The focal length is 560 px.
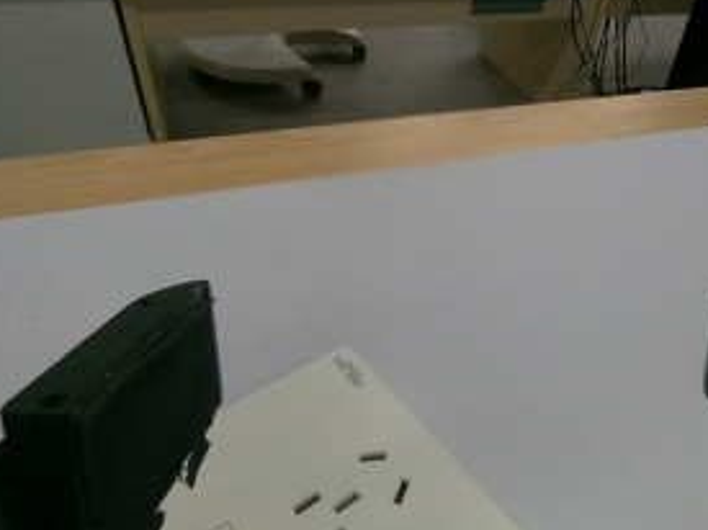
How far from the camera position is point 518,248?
0.924 ft

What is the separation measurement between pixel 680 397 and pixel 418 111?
5.284 ft

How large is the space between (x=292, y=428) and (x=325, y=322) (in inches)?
2.82

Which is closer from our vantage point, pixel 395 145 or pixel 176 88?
pixel 395 145

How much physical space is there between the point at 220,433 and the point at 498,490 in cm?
9.4

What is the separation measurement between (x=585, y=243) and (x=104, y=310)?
0.765ft

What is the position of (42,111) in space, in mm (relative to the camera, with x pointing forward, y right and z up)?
(1248, -658, 325)

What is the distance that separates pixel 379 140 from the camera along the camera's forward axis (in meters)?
0.399

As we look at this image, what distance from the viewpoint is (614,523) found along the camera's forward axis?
0.176 meters

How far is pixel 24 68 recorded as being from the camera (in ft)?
3.875

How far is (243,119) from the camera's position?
1666mm

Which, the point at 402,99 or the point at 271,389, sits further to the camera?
the point at 402,99

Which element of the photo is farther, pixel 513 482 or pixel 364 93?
pixel 364 93

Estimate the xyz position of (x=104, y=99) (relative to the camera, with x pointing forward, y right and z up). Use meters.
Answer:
(1.260, -0.536, 0.359)

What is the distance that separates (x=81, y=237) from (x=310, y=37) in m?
1.854

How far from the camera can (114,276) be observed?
0.261 meters

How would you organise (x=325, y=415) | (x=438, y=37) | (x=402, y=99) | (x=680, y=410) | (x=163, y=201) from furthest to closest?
(x=438, y=37), (x=402, y=99), (x=163, y=201), (x=680, y=410), (x=325, y=415)

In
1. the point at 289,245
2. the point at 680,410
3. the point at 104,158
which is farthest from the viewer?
the point at 104,158

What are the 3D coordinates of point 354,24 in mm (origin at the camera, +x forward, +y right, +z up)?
(1358, 2, 581)

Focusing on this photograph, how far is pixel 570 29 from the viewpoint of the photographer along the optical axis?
60.32 inches

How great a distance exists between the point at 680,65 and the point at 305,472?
61.56 inches

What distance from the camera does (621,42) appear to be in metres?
1.553

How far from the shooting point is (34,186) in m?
0.348
